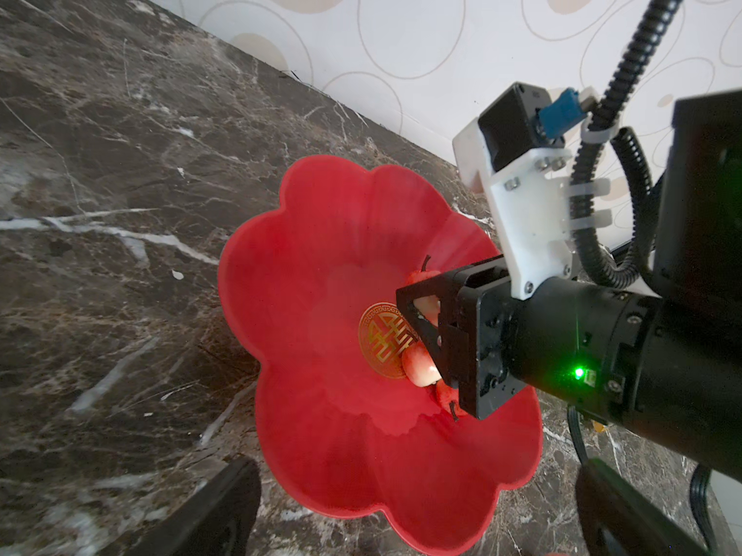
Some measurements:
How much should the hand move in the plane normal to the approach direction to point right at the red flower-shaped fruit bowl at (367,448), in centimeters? left: 3.0 cm, then down: 8.5 cm
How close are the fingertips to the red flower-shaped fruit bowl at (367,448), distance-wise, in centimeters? 11.9 cm
